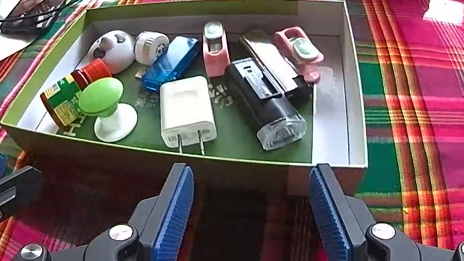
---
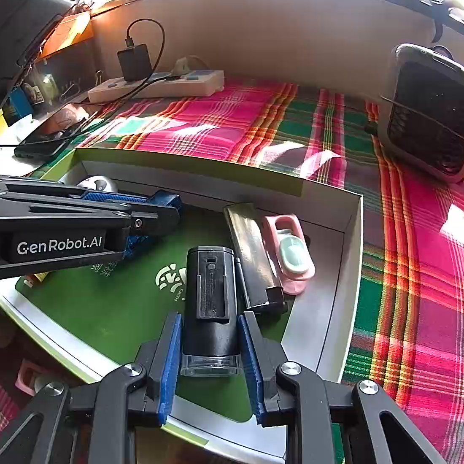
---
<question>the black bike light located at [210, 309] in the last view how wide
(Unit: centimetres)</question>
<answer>~2.4 cm</answer>
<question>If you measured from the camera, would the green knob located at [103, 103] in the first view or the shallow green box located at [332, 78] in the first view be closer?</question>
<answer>the green knob</answer>
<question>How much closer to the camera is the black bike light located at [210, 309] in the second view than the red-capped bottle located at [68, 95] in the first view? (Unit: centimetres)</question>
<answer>8.3 cm</answer>
